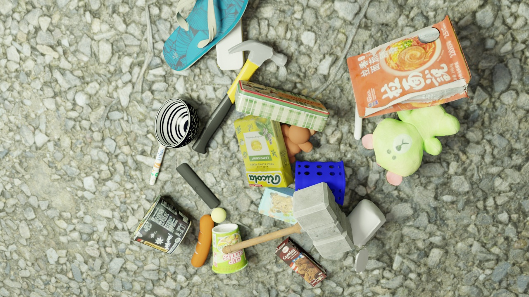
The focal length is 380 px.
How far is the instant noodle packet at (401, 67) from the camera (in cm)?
80.5
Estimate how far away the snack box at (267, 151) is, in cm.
91.7
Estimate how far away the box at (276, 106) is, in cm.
84.5
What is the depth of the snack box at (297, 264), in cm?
102.5
